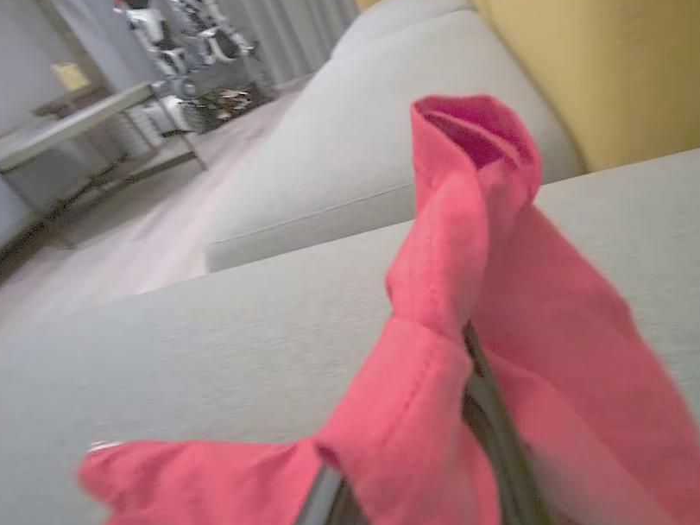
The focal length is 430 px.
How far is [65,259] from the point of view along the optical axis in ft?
6.892

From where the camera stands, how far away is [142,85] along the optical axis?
214.7 cm

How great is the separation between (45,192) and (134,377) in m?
2.540

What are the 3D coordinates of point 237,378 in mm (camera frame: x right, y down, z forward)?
(-74, 78, 299)

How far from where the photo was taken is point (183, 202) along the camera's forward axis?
2.082 meters

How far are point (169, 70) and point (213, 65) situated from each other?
407mm

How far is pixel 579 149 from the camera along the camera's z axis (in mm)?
530

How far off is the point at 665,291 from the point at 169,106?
3.736 metres

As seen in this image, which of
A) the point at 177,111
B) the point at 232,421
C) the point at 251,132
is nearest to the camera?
the point at 232,421

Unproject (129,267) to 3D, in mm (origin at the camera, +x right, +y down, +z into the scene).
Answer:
(-796, 20, 1706)

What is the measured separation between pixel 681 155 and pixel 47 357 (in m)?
0.632

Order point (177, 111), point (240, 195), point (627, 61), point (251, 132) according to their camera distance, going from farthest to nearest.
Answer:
point (177, 111)
point (251, 132)
point (240, 195)
point (627, 61)

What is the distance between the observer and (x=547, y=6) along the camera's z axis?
54.9 cm

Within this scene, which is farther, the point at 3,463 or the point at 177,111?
the point at 177,111

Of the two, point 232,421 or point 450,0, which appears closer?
point 232,421

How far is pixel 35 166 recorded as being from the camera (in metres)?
2.440

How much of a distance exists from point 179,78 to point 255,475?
352.5 cm

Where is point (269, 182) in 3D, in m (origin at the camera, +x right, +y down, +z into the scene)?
(-0.118, -0.120, 0.680)

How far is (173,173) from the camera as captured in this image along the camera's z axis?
8.520 ft

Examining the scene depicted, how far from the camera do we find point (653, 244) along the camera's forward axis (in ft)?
0.765

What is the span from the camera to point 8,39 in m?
2.892

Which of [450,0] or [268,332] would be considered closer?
[268,332]

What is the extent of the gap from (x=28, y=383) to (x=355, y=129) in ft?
1.678
